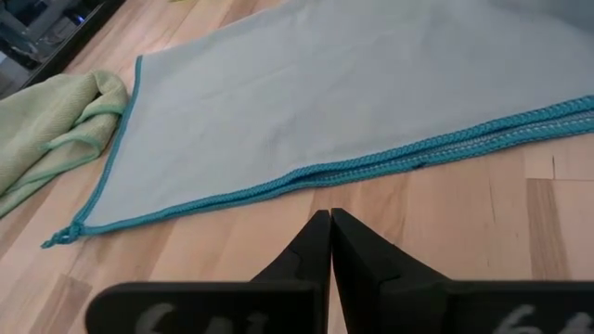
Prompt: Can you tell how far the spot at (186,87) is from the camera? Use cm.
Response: 27.3 cm.

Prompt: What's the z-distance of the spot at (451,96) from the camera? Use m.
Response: 0.154 m.

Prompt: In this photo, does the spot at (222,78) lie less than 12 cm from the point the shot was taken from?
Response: No.

